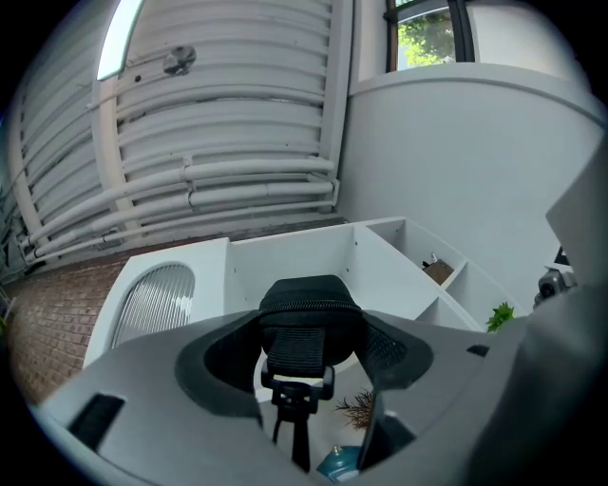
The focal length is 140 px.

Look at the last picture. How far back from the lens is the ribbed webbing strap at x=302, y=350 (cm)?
7.5 cm
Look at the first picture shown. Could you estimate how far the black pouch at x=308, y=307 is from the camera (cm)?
8.7 cm
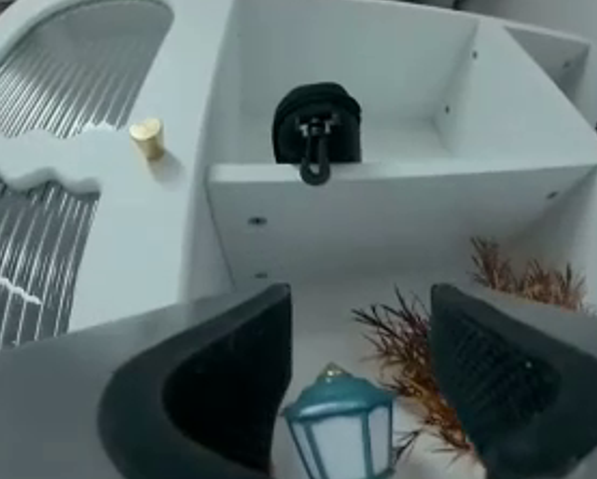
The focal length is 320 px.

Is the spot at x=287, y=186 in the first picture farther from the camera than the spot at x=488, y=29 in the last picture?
Yes
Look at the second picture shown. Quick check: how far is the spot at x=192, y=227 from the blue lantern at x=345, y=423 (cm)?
15.1 cm
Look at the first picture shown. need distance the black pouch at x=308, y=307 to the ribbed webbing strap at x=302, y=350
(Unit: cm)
2.8 cm
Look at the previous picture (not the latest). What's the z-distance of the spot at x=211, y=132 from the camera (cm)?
83.6 cm
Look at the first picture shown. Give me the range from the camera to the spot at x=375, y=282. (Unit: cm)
41.3 cm
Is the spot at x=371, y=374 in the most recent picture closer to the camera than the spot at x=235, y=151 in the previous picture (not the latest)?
Yes
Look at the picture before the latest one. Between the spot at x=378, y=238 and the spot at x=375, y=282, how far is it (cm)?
13.7 cm
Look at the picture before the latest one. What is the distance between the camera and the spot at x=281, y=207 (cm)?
100.8 cm
